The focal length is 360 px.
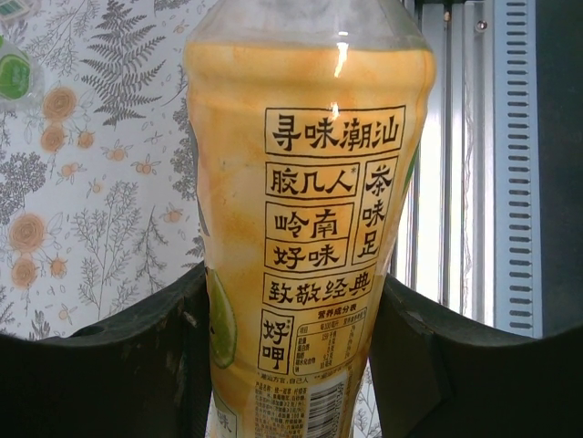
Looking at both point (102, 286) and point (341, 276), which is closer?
point (341, 276)

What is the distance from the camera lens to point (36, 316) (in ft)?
1.186

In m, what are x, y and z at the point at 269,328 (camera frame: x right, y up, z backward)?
(-0.005, -0.026, -0.087)

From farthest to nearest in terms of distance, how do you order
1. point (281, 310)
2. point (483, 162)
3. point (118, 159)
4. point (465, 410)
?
point (118, 159) → point (483, 162) → point (281, 310) → point (465, 410)

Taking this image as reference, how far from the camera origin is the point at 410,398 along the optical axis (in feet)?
0.282

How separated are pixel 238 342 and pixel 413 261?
27.3 centimetres

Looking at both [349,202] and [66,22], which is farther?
[66,22]

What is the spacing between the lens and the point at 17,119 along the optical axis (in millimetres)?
401

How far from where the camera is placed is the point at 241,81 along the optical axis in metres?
0.065

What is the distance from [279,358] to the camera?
0.296 feet

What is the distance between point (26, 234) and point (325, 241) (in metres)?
0.416

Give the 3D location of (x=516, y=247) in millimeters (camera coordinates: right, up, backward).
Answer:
(210, -26, -326)

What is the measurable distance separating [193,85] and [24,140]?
1.401 feet

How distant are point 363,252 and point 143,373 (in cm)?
5.3

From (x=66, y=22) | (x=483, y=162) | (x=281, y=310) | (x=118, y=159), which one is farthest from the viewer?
(x=66, y=22)

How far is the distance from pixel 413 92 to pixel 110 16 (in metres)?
0.462

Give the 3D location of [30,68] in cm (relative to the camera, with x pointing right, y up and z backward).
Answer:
(-28.0, 16.4, -38.4)

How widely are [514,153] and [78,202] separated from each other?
0.444m

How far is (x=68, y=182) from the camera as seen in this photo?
1.251 ft

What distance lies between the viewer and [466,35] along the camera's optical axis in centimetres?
36.3

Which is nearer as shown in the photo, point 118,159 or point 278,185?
point 278,185

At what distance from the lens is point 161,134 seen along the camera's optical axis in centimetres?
38.0

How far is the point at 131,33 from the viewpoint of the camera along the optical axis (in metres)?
0.404
